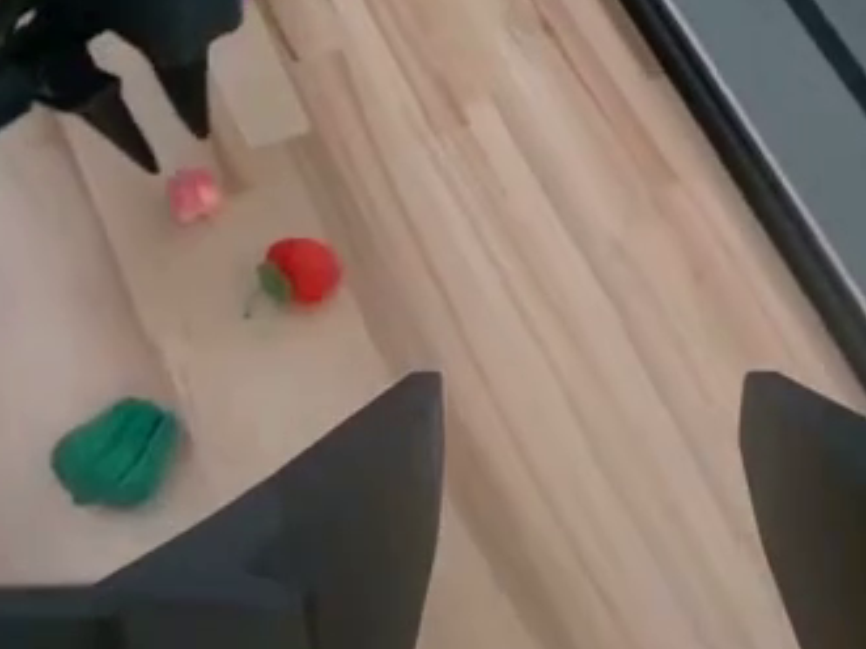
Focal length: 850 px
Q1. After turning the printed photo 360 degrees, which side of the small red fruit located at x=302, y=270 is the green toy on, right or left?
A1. left

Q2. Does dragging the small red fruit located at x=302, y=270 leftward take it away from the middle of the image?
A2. yes

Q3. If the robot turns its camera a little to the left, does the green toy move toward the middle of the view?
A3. yes

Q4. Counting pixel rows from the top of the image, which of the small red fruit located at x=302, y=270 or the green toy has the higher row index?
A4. the green toy

